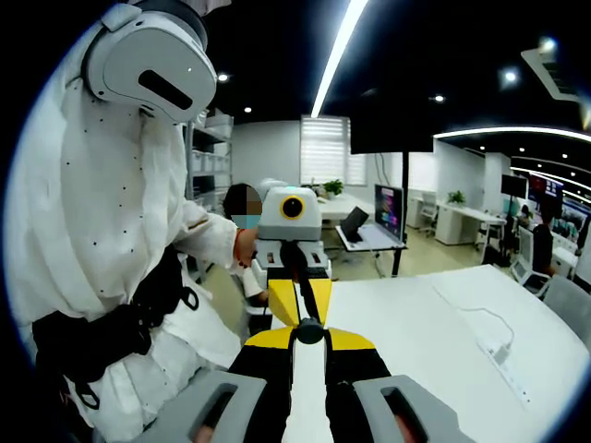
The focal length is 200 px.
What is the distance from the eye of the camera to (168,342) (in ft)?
0.504

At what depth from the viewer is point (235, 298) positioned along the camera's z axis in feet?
5.755

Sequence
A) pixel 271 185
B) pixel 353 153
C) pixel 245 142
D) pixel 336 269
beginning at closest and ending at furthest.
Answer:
pixel 271 185 → pixel 353 153 → pixel 336 269 → pixel 245 142

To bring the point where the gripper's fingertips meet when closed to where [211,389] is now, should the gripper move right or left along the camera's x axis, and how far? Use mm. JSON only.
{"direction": "left", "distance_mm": 34}

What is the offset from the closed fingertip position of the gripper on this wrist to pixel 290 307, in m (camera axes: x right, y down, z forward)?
(-0.015, -0.004, 0.021)

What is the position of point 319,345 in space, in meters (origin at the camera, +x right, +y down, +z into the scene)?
(0.038, 0.273, 0.426)

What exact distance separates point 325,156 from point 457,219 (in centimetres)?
316.7

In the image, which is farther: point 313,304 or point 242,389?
point 313,304

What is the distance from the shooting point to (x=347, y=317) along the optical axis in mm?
525

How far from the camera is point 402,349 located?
1.273 feet

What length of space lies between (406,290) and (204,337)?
676 millimetres

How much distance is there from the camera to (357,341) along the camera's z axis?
86 millimetres

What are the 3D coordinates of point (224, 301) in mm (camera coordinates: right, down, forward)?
(-762, 637, 1689)

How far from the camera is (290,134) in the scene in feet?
13.360

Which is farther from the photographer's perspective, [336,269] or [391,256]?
[391,256]

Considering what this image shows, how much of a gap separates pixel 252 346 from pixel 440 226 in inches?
160.57

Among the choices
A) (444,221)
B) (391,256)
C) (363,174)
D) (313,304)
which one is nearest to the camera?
(313,304)

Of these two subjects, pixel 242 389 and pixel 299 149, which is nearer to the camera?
pixel 242 389

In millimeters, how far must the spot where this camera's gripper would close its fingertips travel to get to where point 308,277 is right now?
64

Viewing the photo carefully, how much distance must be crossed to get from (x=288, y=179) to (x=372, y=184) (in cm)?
200.2

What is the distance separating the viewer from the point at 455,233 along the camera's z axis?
2950 millimetres

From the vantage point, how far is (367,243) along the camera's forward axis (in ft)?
2.758

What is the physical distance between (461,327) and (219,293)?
1.970 metres

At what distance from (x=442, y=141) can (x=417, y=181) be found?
58.98 inches

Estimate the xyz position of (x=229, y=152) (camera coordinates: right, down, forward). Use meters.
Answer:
(-1.241, -1.357, 2.870)

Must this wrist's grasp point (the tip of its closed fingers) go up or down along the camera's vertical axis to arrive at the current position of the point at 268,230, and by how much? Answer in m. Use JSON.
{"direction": "up", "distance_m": 0.067}

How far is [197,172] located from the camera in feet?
5.852
